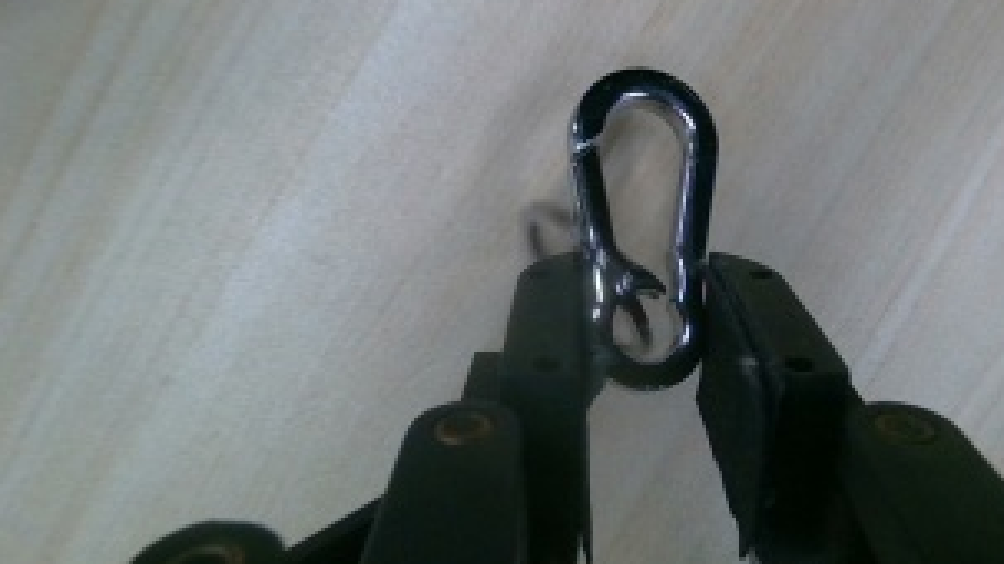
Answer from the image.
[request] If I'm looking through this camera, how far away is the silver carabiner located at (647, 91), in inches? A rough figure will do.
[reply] about 4 inches
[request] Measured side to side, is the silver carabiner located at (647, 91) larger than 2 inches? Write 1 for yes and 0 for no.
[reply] 0
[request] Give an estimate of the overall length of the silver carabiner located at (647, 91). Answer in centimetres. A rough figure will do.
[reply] about 5 centimetres
